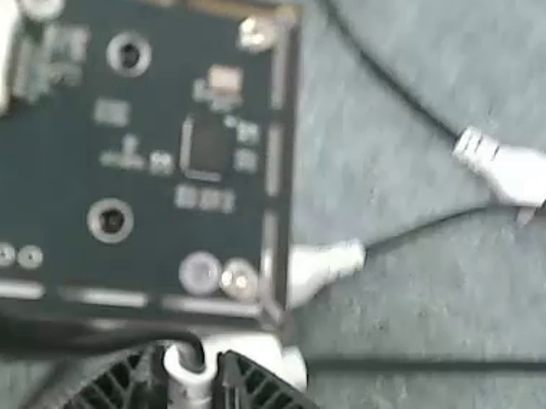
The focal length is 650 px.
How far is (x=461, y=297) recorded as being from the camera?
241mm

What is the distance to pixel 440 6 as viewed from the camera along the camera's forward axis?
0.285 metres

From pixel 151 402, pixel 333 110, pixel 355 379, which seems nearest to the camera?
pixel 151 402

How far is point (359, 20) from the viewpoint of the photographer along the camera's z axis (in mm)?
277

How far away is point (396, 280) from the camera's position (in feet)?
0.787

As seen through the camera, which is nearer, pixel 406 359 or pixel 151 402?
pixel 151 402

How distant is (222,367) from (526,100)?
20.3cm

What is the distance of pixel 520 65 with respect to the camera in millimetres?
280

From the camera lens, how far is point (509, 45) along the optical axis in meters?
0.283

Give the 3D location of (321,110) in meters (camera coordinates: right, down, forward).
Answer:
(0.019, -0.037, 0.260)

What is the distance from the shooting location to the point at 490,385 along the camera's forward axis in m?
0.232

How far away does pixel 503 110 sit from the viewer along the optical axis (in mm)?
271

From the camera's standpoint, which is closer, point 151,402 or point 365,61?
point 151,402

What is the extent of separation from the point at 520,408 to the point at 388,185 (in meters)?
0.091

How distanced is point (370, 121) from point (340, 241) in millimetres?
51

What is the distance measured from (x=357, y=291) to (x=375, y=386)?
0.110 feet

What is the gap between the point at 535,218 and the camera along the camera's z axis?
0.843 feet

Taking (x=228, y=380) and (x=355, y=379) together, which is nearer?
(x=228, y=380)

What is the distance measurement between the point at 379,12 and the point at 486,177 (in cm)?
8.1

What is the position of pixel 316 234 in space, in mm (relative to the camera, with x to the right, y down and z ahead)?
(16, 11, 242)

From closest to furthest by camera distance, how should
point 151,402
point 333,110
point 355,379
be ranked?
point 151,402 → point 355,379 → point 333,110

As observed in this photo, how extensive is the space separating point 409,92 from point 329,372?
0.116m

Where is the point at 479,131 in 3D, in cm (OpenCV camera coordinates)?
(8.0, -2.8, 26.6)
